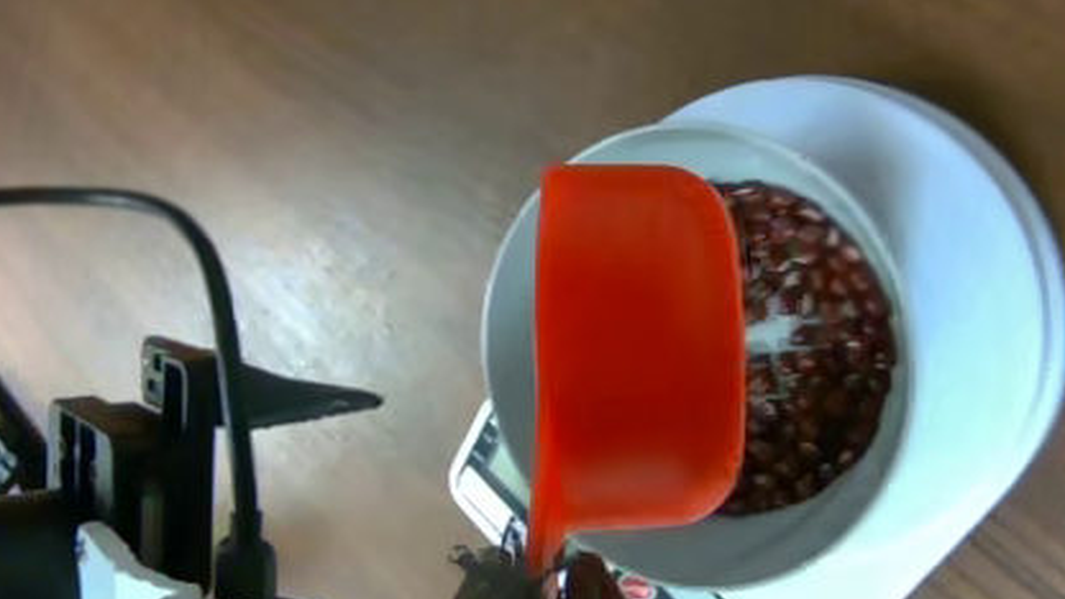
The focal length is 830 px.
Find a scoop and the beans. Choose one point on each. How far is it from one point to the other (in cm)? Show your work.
Scoop: at (636, 351), depth ≈ 9.3 cm
Beans: at (817, 344), depth ≈ 22.5 cm
Gap in the image plane ≈ 6.3 cm
Depth gap = 22.5 - 9.3 = 13.2 cm
Total distance = √(gap in the image plane² + depth gap²) = √(6.3² + 13.2²) = 14.6 cm
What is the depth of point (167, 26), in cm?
46.4
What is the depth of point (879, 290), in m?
0.218
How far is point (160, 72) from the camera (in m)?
0.470
